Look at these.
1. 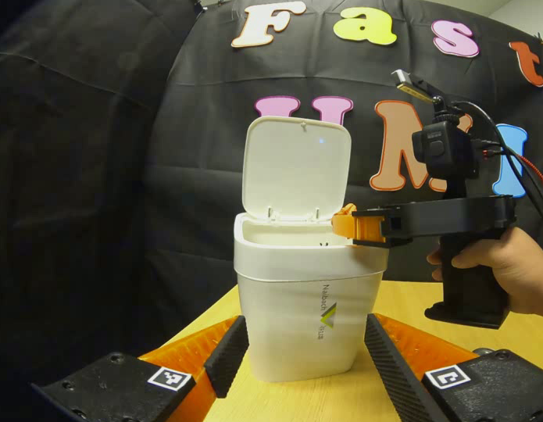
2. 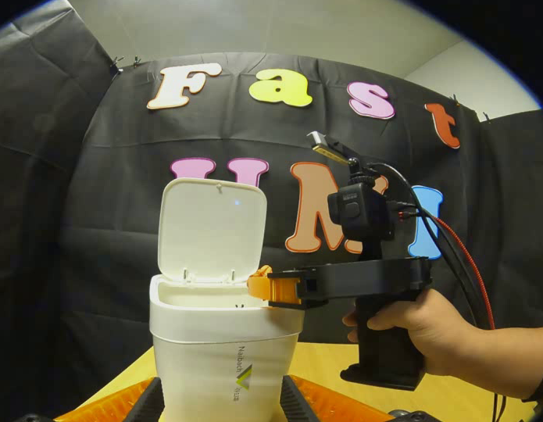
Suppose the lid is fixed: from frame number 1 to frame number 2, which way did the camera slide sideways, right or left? right
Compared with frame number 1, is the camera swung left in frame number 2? no
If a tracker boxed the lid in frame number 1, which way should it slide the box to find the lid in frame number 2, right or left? left
